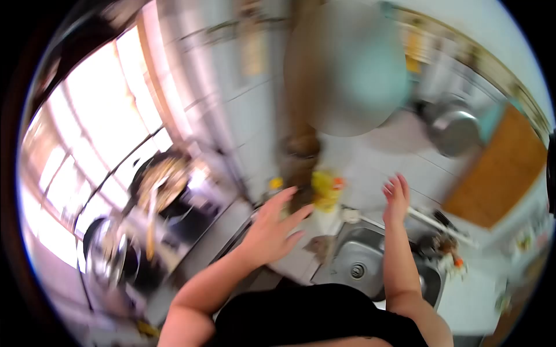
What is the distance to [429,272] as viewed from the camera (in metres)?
0.654

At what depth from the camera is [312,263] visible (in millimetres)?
726

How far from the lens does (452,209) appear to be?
1.667 ft

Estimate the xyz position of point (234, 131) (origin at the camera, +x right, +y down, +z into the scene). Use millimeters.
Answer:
(-154, -116, 470)

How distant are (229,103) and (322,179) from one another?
46.1 cm

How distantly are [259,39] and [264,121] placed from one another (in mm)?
261

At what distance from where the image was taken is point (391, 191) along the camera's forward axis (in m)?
0.445

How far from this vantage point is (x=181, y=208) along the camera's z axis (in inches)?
25.35

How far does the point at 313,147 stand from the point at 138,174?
2.577 ft

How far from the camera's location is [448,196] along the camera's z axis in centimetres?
50.6

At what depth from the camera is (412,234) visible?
0.660m

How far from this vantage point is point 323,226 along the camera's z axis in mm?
841

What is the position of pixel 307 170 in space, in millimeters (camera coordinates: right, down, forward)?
(58, -10, 619)

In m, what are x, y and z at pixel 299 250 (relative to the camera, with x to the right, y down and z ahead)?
(0.040, 0.348, 0.754)

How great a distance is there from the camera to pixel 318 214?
2.790 ft

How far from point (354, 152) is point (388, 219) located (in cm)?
27.0

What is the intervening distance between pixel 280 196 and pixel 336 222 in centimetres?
62.1
